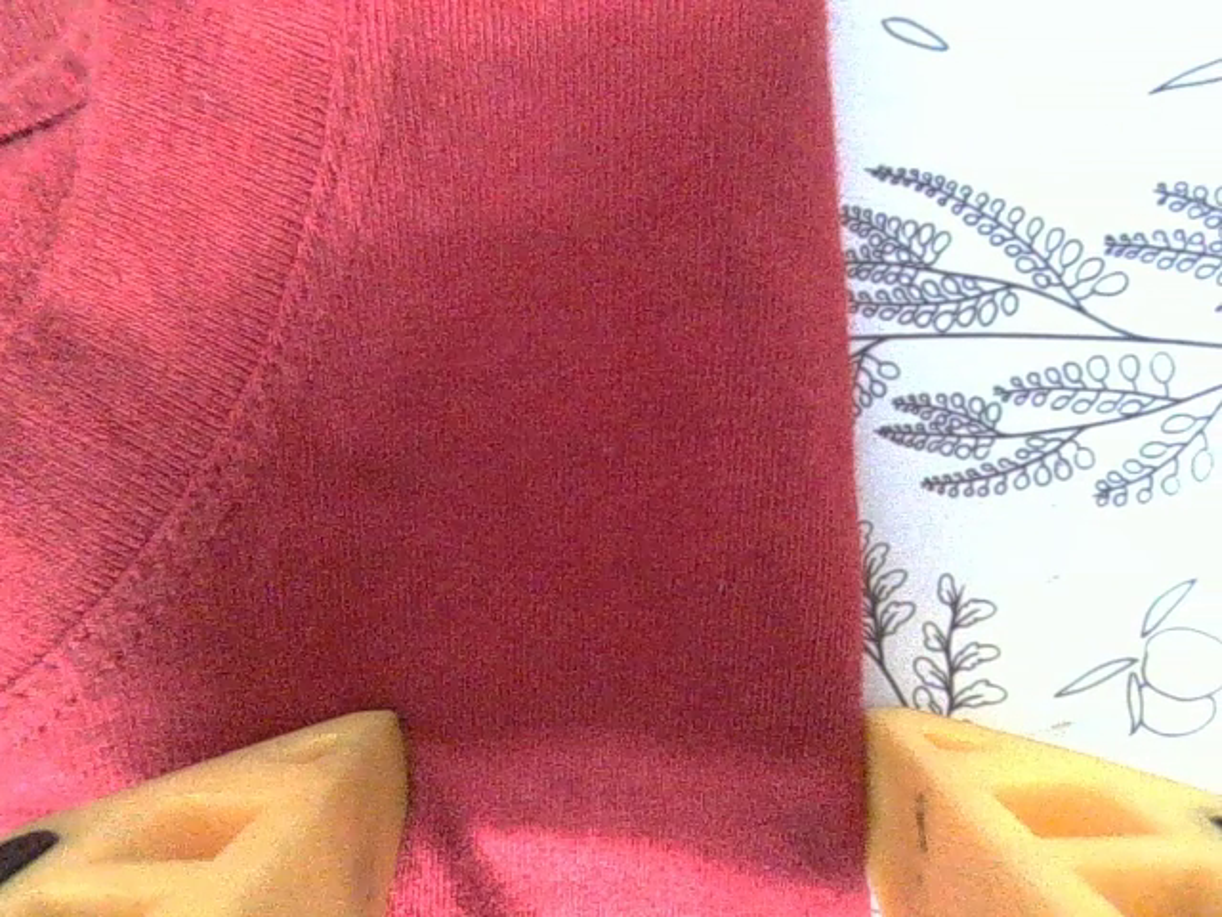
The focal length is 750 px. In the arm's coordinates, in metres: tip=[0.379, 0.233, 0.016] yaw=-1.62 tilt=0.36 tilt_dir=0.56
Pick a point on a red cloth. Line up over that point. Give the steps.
Red cloth: at (426, 363)
Going straight down, the gripper lands at: (631, 729)
Error right in the picture ≈ -0.024 m
Error up in the picture ≈ 0.048 m
Picture right, in the arm's axes = (cos(yaw), sin(yaw)) = (cos(-1.62), sin(-1.62)) = (-0.049, -0.999)
Picture up, in the arm's axes = (-sin(yaw), cos(yaw)) = (0.999, -0.049)
Move = error right × picture right + error up × picture up = -0.024 × (-0.049, -0.999) + 0.048 × (0.999, -0.049) = (0.049, 0.022) m
Target = tip + move = (0.379, 0.233) + (0.049, 0.022) = (0.428, 0.255) m
Length of the move = √(0.049² + 0.022²) = 0.054 m
Lined up before moving (within 0.02 m)? 0.054 ≥ 0.02, so no
